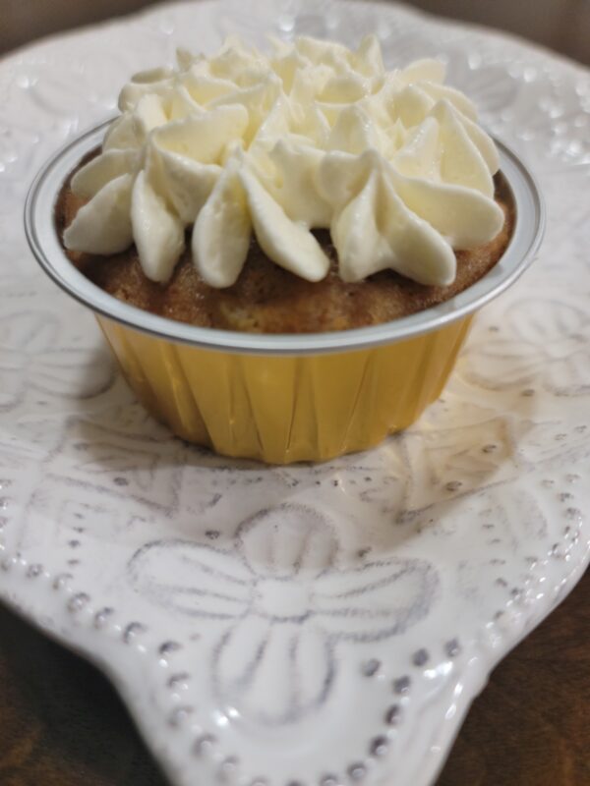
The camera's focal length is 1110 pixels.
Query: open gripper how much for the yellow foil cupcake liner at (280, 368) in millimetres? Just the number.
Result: 67
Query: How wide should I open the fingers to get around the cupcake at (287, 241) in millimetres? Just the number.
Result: 79
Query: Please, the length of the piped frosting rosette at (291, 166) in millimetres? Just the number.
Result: 67
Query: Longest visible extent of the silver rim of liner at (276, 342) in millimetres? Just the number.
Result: 75
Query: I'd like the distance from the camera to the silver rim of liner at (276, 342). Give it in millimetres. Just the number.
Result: 162
